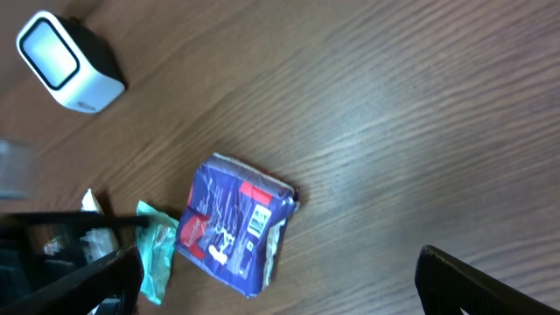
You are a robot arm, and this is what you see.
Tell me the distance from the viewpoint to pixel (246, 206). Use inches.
12.4 in.
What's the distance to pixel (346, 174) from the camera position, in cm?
33.1 cm.
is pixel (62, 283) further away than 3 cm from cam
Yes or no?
Yes.
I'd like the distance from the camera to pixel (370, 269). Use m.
0.322 m.
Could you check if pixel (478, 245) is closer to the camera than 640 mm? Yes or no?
Yes.
